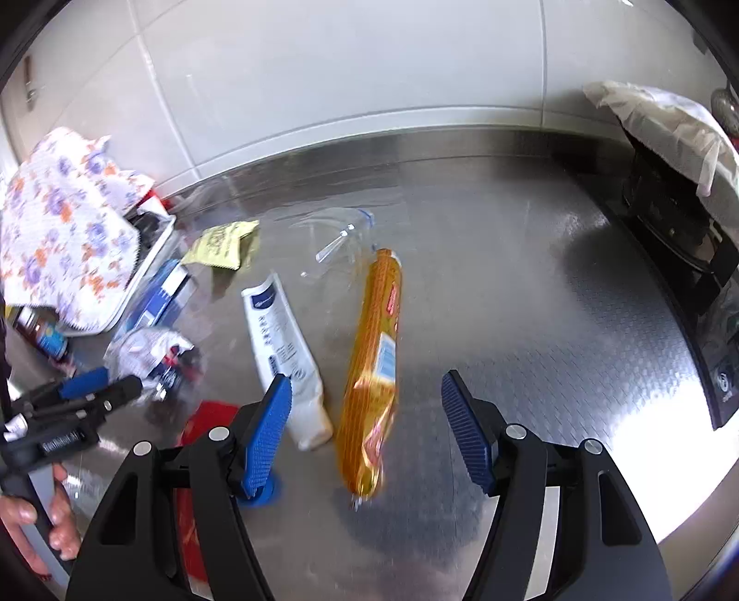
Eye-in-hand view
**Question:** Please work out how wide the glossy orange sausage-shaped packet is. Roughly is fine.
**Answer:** 3 cm

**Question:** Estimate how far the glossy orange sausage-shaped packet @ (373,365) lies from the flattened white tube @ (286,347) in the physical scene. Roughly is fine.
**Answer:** 8 cm

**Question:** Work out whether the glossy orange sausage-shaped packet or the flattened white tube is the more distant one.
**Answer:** the flattened white tube

